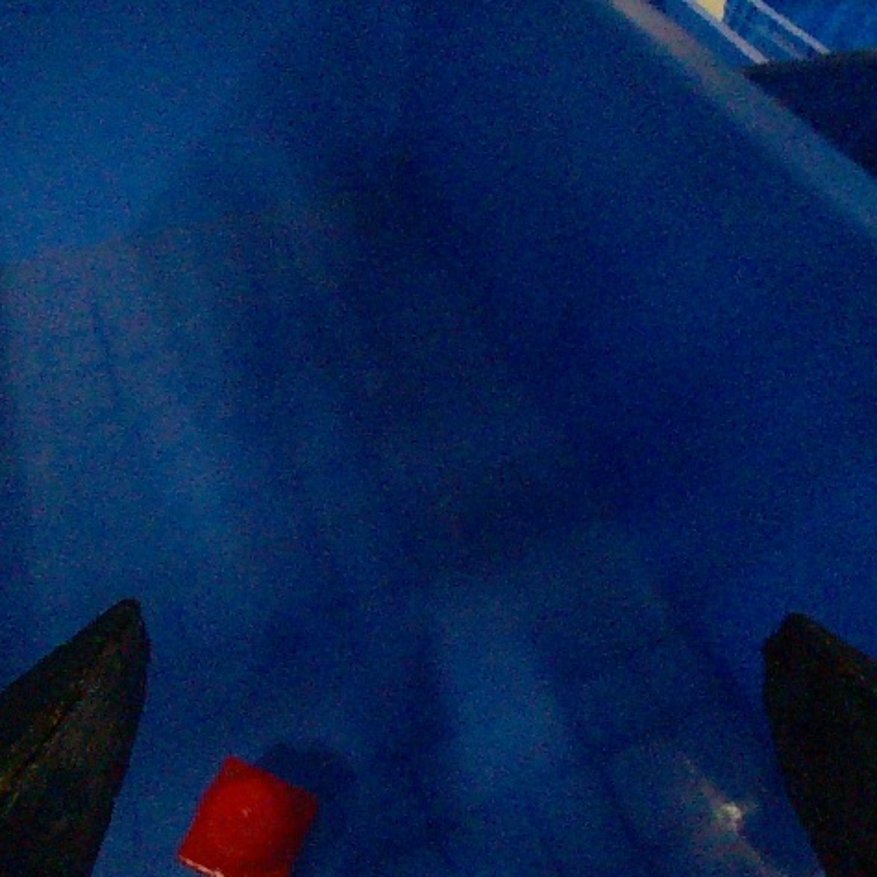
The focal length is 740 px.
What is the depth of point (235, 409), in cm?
35.2
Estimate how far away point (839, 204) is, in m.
0.18
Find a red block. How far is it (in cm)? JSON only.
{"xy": [250, 820], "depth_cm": 20.1}
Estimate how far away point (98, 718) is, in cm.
8.2
